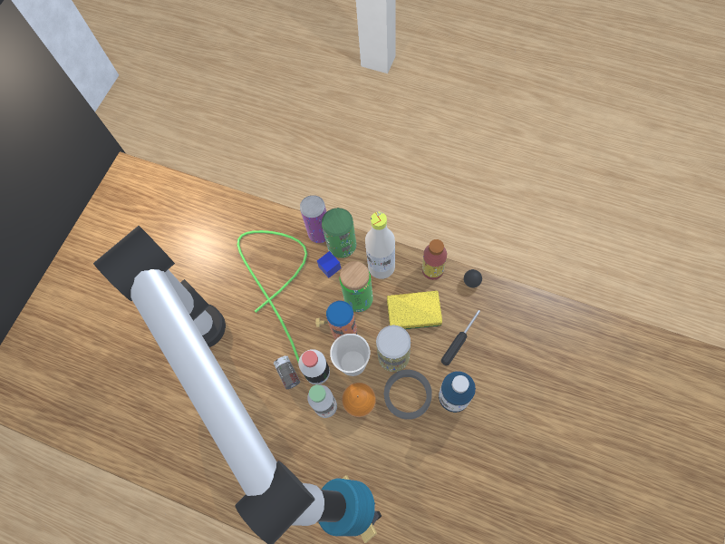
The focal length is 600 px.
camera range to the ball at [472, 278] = 1.27 m
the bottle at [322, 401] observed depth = 1.09 m
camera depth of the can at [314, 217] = 1.24 m
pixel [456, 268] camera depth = 1.32 m
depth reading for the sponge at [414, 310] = 1.26 m
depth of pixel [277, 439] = 1.20 m
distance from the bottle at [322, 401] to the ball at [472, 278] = 0.42 m
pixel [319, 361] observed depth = 1.15 m
